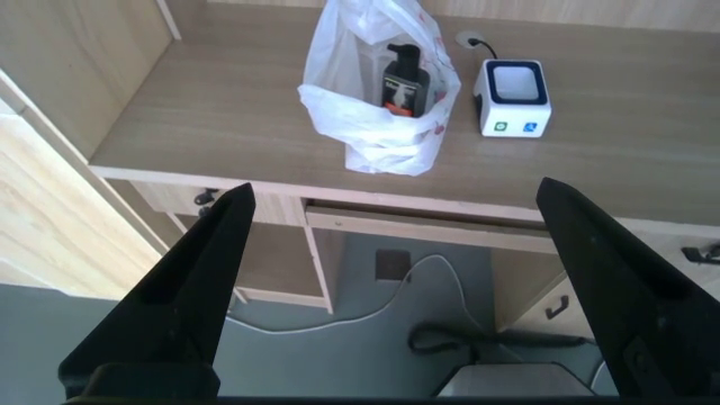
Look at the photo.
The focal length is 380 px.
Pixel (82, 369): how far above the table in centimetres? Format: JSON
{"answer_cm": 36.1}

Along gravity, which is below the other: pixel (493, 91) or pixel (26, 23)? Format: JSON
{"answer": "pixel (493, 91)"}

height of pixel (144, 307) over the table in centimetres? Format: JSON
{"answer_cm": 35.5}

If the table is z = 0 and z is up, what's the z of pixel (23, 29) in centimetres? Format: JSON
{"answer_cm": 17.3}

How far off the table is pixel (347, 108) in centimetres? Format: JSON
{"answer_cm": 12.4}

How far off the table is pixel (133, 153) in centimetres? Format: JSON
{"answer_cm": 0.0}

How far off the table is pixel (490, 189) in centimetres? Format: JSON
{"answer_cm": 0.0}

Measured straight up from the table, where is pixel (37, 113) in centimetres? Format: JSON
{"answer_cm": 9.5}

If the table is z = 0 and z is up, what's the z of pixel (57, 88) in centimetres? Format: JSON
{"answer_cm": 10.2}

